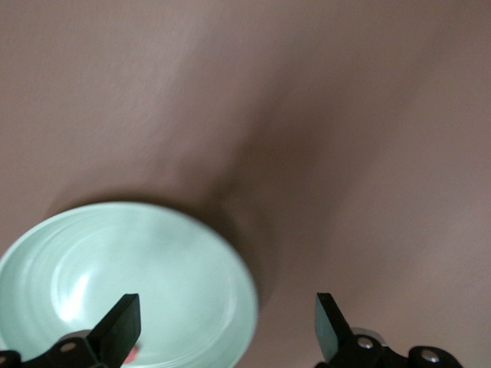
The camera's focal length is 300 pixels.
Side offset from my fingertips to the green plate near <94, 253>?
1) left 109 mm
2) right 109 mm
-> 1) left 109 mm
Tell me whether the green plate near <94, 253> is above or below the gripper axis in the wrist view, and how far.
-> up 5 mm
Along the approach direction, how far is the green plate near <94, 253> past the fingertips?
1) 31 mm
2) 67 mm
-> 2) 67 mm
